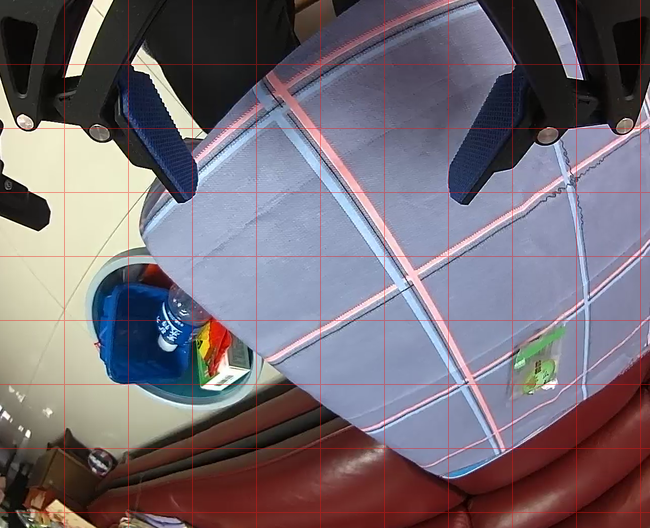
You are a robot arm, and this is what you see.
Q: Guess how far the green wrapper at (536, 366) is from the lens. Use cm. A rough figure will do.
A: 26 centimetres
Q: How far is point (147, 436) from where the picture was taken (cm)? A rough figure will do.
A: 110 centimetres
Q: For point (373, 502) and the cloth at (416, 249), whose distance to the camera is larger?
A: point (373, 502)
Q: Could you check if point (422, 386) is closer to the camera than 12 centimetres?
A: no
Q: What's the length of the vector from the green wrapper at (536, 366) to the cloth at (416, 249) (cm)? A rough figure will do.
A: 20 centimetres
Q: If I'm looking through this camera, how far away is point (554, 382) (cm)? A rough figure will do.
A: 28 centimetres
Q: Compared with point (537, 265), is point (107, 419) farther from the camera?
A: yes
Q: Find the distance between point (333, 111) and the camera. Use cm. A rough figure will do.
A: 18 centimetres
